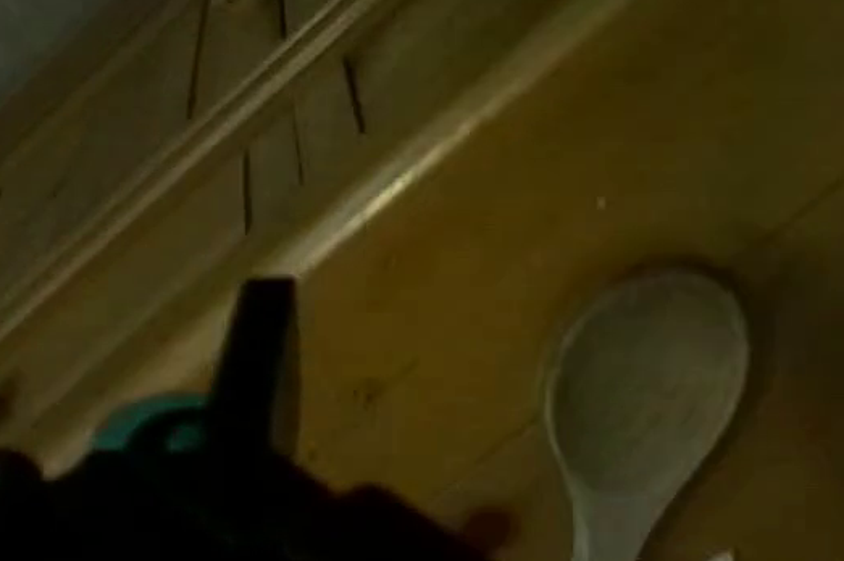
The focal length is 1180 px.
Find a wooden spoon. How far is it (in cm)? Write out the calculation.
Pixel: (644, 378)
Opposite edges: (570, 507), (711, 272)
Size in pixels = √((711 − 570)² + (507 − 272)²) = 274 px
Actual size ≈ 7.8 cm
Depth = focal length × actual size / size in pixels = 1180 × 7.8 / 274 = 33.6 cm
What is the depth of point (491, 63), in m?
0.289
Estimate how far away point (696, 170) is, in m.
0.302
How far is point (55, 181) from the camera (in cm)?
82.2
